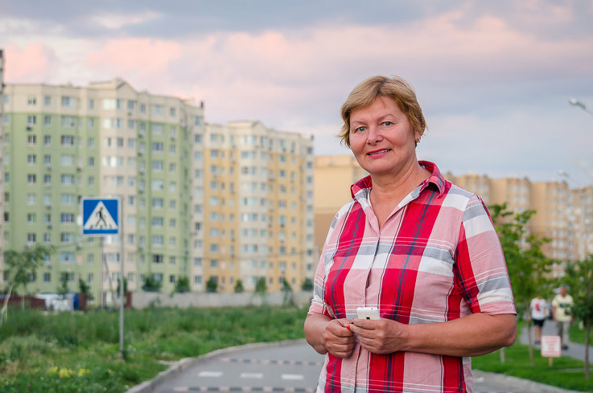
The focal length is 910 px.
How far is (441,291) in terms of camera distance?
2.86m

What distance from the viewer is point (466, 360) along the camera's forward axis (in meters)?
2.98

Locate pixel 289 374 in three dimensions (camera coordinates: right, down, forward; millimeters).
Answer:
(-159, 3880, 19929)

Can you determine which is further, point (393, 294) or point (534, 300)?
point (534, 300)

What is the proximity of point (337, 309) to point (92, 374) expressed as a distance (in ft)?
37.9

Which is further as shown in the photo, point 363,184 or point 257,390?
point 257,390

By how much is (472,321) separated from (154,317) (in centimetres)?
3153

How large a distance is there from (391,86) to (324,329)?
86cm

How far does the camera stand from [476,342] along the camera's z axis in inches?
110

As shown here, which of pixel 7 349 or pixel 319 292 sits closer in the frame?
pixel 319 292

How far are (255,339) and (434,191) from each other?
30673 millimetres

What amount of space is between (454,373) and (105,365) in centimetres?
1359

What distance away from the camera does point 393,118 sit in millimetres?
3138

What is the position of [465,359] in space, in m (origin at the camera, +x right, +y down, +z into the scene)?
(0.55, 0.53, 2.97)

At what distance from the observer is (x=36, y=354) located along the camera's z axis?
17.8 m

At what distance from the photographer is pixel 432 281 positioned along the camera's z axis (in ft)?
9.34

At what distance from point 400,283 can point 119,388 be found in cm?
1135

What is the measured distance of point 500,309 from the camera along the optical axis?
111 inches

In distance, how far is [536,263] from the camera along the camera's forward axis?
24.1 m

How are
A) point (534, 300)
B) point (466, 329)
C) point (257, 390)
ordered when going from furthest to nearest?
point (534, 300) → point (257, 390) → point (466, 329)

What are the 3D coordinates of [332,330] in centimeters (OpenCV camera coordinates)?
(11, 42, 289)

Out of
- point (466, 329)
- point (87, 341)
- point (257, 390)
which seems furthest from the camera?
point (87, 341)

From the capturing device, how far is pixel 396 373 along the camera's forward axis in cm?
285
